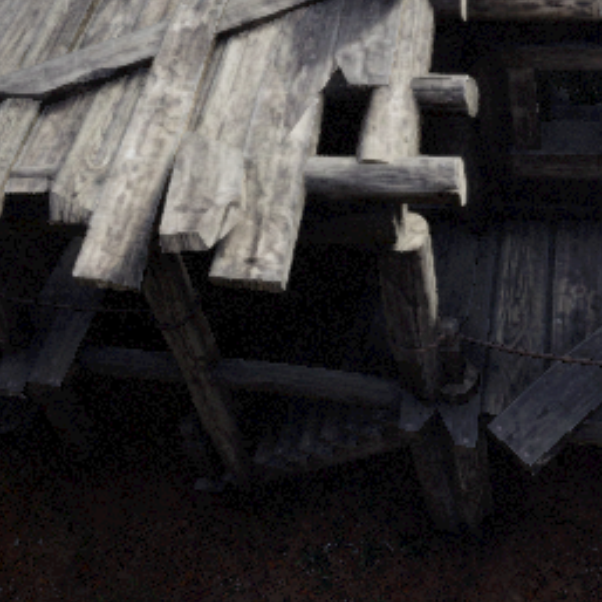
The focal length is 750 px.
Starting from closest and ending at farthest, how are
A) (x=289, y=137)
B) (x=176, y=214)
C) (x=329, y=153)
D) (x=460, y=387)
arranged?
1. (x=176, y=214)
2. (x=289, y=137)
3. (x=460, y=387)
4. (x=329, y=153)

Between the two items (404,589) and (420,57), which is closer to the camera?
(420,57)

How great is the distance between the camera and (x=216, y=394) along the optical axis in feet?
26.0

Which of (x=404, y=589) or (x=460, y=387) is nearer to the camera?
(x=460, y=387)

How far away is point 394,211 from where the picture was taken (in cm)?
549

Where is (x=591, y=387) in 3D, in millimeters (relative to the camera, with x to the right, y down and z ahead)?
(2411, 657, 6615)

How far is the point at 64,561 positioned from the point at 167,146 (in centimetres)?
619

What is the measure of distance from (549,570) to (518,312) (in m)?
2.87

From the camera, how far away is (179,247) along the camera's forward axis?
4597mm

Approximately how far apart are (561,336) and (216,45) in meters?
4.03

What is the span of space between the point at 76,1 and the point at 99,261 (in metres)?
3.16

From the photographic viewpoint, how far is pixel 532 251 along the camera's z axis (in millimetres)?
7713

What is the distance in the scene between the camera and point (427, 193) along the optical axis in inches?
196

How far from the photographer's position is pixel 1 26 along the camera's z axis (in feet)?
23.2

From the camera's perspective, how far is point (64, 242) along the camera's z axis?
34.3ft

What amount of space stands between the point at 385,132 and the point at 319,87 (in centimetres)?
71

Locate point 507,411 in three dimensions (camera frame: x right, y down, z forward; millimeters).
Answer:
(1731, 867, 6710)

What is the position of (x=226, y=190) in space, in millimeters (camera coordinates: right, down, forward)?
(-504, -756, 4894)

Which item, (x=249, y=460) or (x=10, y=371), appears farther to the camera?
(x=249, y=460)

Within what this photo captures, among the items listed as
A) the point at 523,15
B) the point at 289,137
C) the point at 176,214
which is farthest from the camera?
the point at 523,15

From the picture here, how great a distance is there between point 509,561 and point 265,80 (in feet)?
19.0

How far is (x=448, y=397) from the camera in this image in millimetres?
6826

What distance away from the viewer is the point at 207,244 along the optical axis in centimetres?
461
